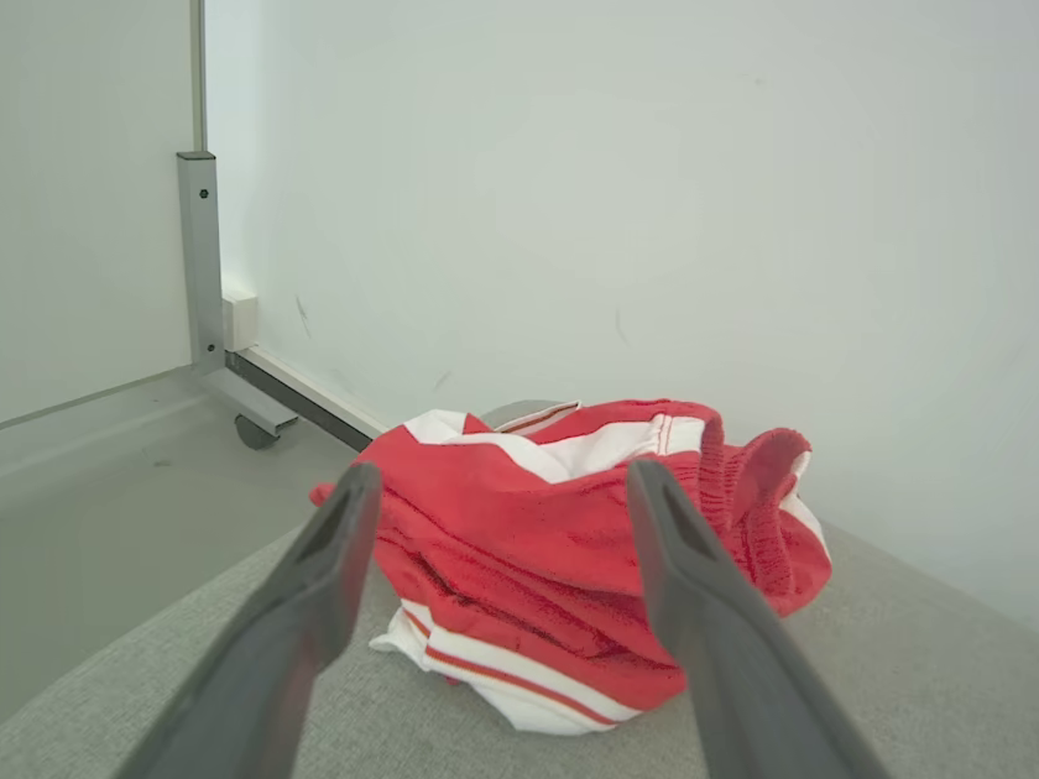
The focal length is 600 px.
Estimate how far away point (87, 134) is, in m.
0.58
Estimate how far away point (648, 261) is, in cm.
59.0
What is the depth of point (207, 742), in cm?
6.0
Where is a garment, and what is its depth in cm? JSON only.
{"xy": [504, 538], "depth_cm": 23.3}
